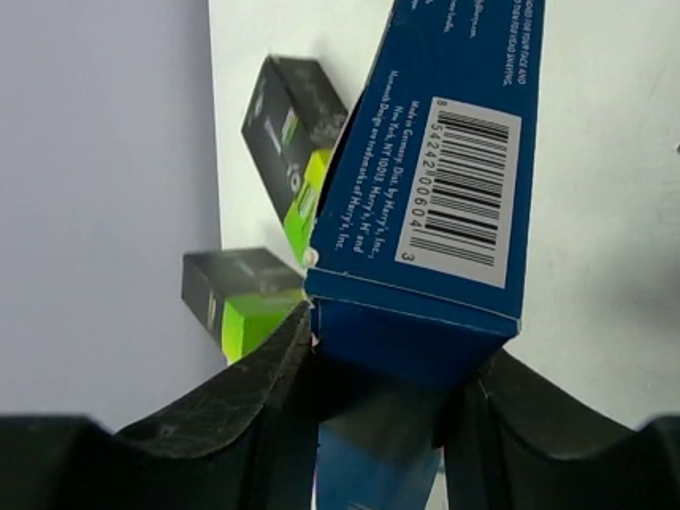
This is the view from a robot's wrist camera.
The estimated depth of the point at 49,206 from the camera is 81.1 cm.
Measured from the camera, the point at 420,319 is 9.0 cm away.
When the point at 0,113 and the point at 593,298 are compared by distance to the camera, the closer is the point at 593,298.
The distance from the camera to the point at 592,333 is 35.4 cm.
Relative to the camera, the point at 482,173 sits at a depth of 10.1 cm.
